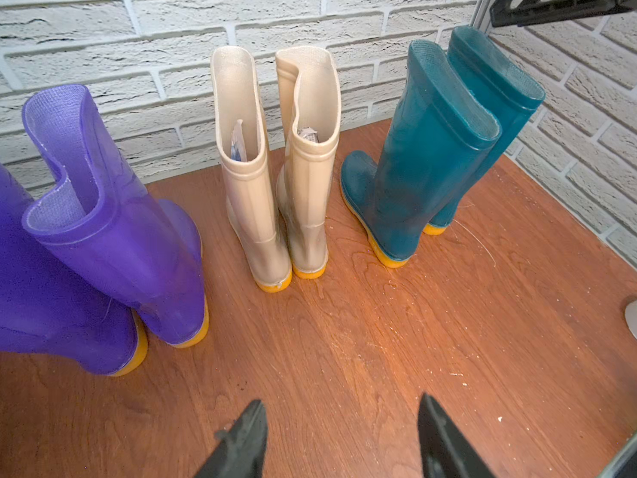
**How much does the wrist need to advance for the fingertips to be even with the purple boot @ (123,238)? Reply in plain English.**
About 12.3 centimeters along the axis.

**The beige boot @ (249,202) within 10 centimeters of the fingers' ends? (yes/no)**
no

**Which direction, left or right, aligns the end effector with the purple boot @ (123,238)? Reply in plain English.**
It's left for the purple boot @ (123,238).

